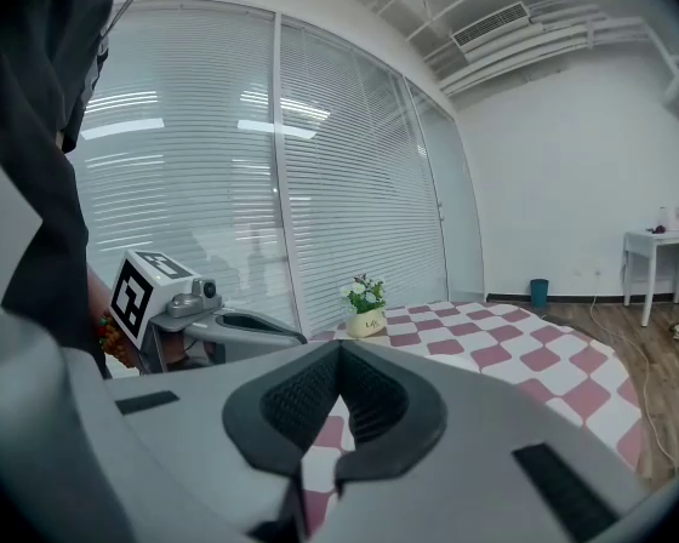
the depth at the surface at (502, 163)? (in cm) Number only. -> 145.6
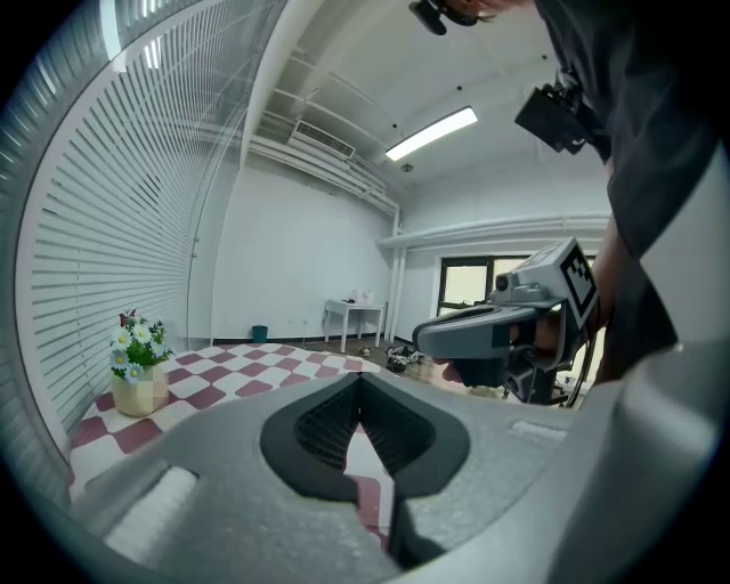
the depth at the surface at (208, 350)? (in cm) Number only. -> 46.9
